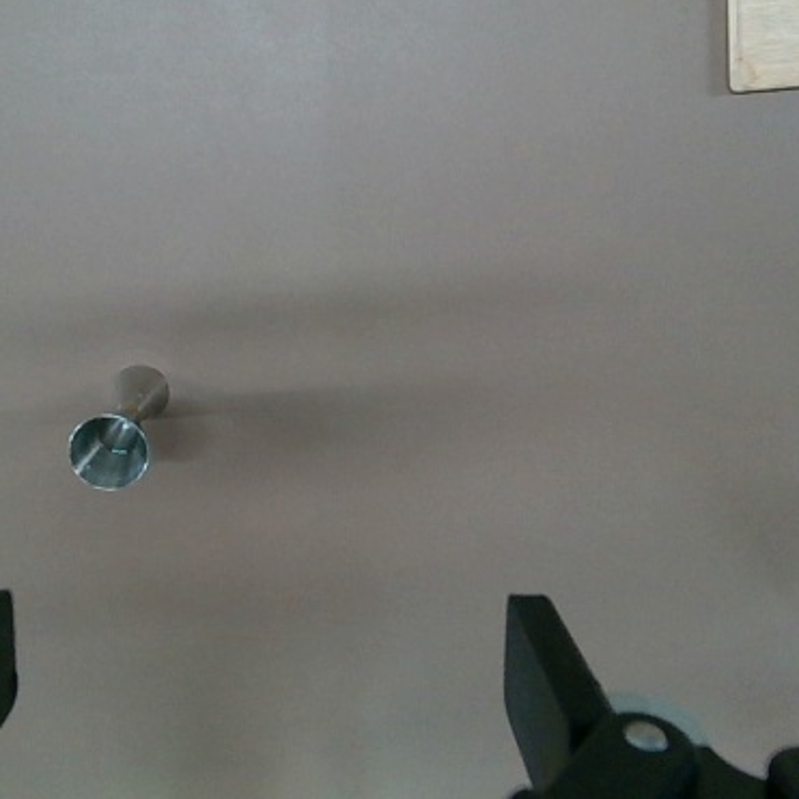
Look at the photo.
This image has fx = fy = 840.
Am I, at my fingertips, closer than 20 centimeters to the jigger near (x=110, y=453)? (yes/no)
=> no
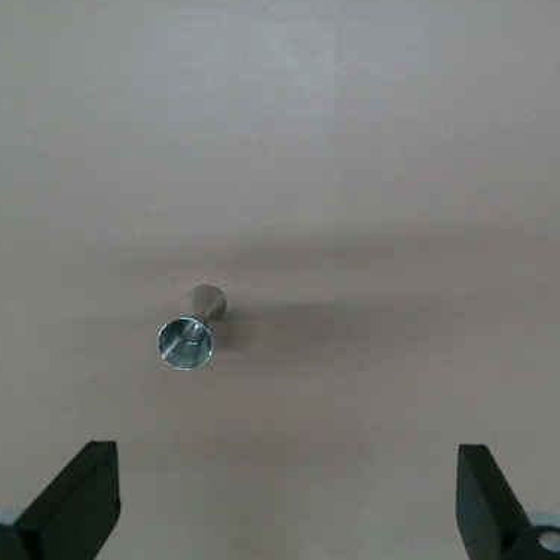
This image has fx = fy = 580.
Am I, at my fingertips, closer than 85 centimeters to the jigger near (x=184, y=340)? (yes/no)
=> yes
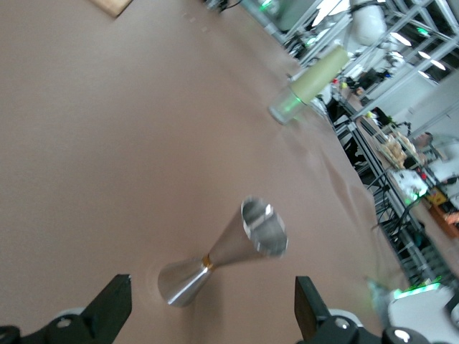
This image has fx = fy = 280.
Am I, at my fingertips, closer than 1.7 centimeters to the jigger near (x=257, y=244)? (yes/no)
=> no
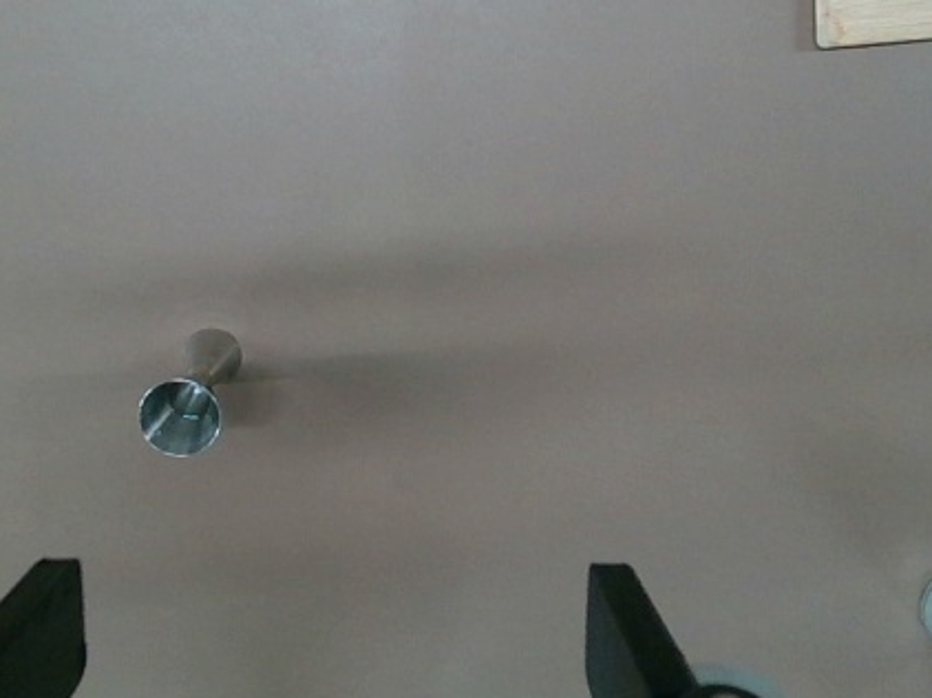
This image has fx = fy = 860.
Am I, at my fingertips, closer than 20 centimeters to the jigger near (x=182, y=418)? (yes/no)
=> no
